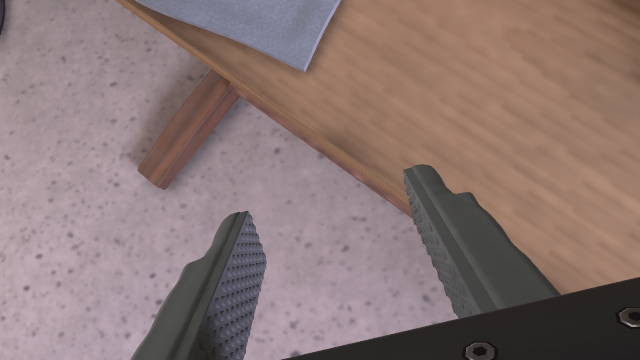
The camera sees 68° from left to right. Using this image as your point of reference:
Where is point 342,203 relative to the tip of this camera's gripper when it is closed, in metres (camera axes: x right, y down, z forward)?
(0.044, 0.037, 0.848)

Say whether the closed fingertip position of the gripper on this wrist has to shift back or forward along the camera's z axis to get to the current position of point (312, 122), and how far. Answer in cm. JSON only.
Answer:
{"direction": "forward", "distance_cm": 8.7}

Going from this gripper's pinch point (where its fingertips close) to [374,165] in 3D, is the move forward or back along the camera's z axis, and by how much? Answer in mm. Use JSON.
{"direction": "forward", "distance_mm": 76}

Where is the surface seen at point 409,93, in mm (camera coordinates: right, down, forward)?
(51, -49, 267)

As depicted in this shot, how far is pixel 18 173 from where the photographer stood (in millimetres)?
1175

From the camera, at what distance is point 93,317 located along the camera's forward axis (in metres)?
1.064

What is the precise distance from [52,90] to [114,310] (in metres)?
0.589

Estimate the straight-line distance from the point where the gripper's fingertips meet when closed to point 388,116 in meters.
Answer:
0.101

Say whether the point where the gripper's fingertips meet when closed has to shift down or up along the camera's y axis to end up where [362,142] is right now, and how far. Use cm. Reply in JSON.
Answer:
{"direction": "up", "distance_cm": 3.6}

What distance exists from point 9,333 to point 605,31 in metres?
1.278

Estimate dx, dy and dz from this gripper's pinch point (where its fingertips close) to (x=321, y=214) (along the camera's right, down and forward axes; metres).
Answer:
(-0.002, 0.061, 0.850)

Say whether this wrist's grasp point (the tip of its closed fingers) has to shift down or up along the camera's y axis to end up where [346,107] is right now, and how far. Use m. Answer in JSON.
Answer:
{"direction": "up", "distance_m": 0.056}

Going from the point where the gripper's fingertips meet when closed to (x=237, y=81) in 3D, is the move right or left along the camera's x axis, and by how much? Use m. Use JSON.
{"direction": "left", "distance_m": 0.057}

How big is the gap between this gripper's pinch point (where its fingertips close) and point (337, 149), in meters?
0.090

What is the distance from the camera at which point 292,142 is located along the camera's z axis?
3.548ft

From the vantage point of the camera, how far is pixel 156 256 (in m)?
1.072

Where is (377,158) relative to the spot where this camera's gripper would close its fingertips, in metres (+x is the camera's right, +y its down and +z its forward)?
(0.027, -0.027, 0.077)

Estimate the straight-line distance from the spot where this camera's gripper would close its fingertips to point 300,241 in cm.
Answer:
85.4

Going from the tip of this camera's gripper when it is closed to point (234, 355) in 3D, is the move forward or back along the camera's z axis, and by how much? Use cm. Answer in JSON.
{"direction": "back", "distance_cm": 5.8}

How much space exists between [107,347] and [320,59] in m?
1.000
